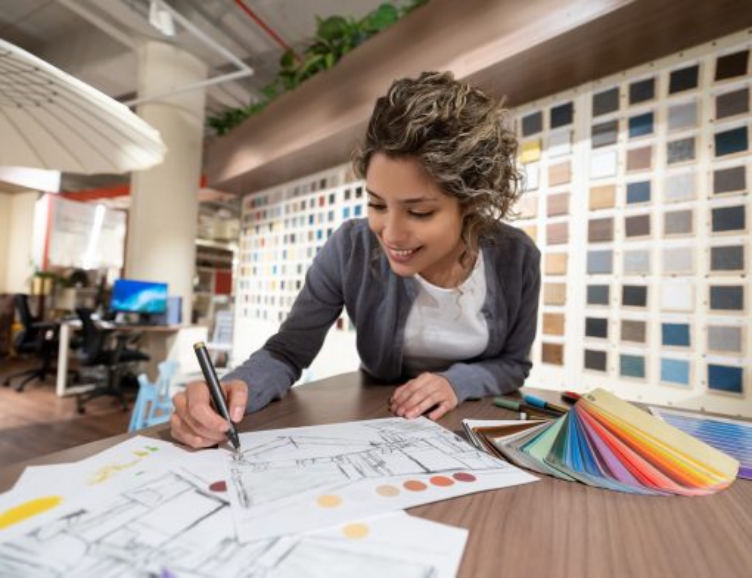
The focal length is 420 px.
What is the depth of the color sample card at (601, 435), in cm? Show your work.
Edge pixels: (511, 435), (722, 489)
True size ≈ 23.9 cm
Apparent size = sqrt((722 - 511)^2 + (489 - 435)^2) = 218 px
Distance = focal length * true size / apparent size = 420 * 23.9 / 218 = 46.0 cm
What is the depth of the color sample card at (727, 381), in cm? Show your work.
Edge pixels: (707, 379), (743, 379)
True size ≈ 10.3 cm
Apparent size = 743 - 707 = 36 px
Distance = focal length * true size / apparent size = 420 * 10.3 / 36 = 120.2 cm
